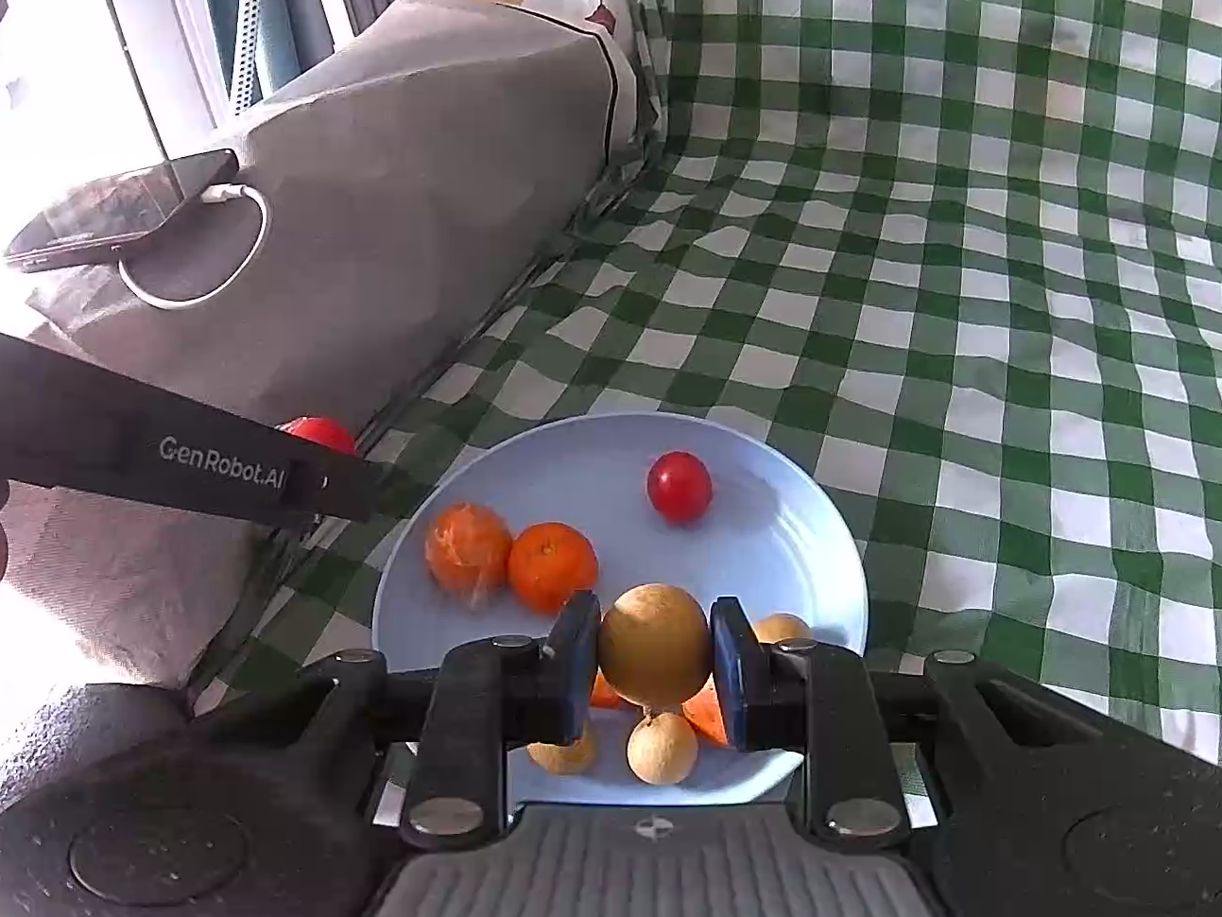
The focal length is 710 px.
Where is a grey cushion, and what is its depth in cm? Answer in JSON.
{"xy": [400, 125], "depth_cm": 35.3}
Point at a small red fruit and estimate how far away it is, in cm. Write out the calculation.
Pixel: (679, 485)
Edges: (679, 451), (679, 527)
Size in the image = 527 - 451 = 76 px
True size ≈ 3.4 cm
Distance from the camera = focal length × true size / size in the image = 710 × 3.4 / 76 = 31.8 cm
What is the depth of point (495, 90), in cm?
39.9
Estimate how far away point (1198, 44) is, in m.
0.370
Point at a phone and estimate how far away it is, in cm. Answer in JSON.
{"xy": [126, 206], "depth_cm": 26.7}
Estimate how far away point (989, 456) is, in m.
0.338
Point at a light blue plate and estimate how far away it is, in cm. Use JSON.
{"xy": [817, 513], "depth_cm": 29.7}
